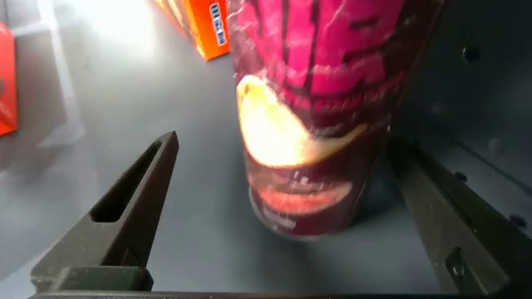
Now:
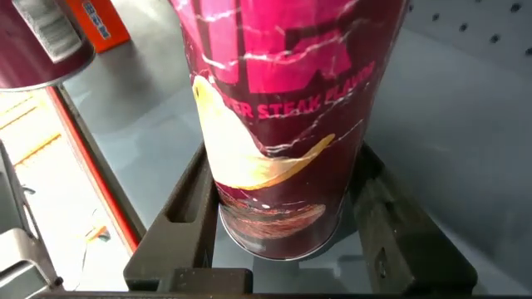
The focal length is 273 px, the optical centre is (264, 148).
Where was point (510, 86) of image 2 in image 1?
out of view
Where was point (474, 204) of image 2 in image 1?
out of view
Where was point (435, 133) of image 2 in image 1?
out of view
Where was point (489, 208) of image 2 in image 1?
out of view
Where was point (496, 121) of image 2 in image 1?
out of view
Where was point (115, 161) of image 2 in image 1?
out of view
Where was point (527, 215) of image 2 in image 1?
out of view
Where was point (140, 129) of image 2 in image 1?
out of view
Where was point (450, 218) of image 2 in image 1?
out of view
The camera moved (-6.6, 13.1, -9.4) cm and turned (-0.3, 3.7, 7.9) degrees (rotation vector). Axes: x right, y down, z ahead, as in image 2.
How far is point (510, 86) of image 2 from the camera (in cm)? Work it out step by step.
Match in image 1: out of view, so can't triangulate
Depth ≈ 21.2 cm
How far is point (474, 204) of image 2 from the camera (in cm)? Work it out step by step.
Match in image 1: out of view, so can't triangulate
Depth ≈ 16.5 cm
